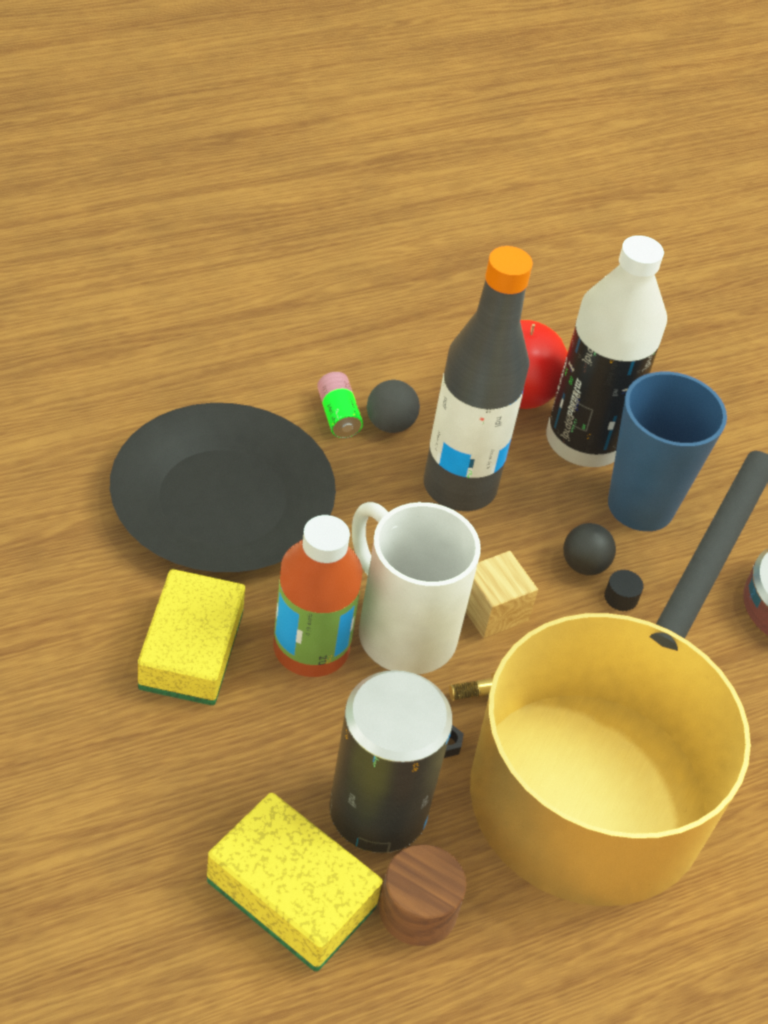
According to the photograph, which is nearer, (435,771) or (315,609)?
(435,771)

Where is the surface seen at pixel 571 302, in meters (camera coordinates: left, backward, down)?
(-0.167, -1.435, -0.186)

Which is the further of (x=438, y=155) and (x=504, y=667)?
(x=438, y=155)

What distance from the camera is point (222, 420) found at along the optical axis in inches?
50.22

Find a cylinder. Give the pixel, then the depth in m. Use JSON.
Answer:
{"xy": [422, 895], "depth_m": 1.000}

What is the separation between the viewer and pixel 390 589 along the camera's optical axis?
109.3 cm

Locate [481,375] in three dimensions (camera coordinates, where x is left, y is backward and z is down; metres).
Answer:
(-0.070, -1.153, -0.098)

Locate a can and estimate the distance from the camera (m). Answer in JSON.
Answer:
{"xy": [389, 760], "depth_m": 0.970}

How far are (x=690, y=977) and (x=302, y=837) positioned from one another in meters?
0.263

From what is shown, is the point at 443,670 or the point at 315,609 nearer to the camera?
the point at 315,609

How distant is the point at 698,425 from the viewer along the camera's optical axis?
4.066 ft

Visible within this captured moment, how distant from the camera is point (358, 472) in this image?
4.185 ft

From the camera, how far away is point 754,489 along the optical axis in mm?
1148

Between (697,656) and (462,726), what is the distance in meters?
0.172

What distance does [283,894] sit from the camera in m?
0.993

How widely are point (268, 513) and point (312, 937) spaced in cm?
36.5

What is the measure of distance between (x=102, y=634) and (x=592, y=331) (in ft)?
1.394

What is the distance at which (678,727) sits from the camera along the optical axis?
1.129 meters

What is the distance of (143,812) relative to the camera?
1.060m
